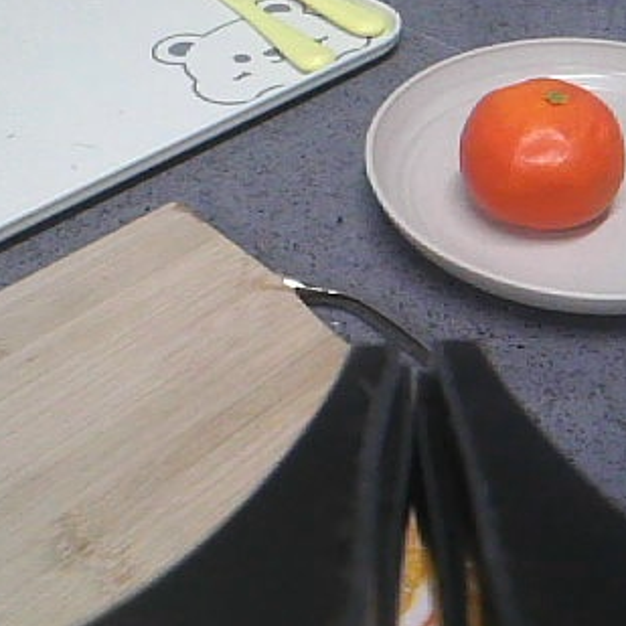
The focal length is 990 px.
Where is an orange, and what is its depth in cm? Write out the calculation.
Position in the image: (543, 150)
Edges: (460, 153), (624, 153)
Span in the image = 624 - 460 = 164 px
True span: about 7.0 cm
Depth = focal length * true span / span in the image = 990 * 7.0 / 164 = 42.3 cm
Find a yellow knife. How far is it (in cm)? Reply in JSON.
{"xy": [304, 53], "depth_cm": 55.8}
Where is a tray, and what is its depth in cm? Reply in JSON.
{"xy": [35, 73], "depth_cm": 55.6}
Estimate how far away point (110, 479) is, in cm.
32.4
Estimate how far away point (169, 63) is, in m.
0.562
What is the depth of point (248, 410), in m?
0.346
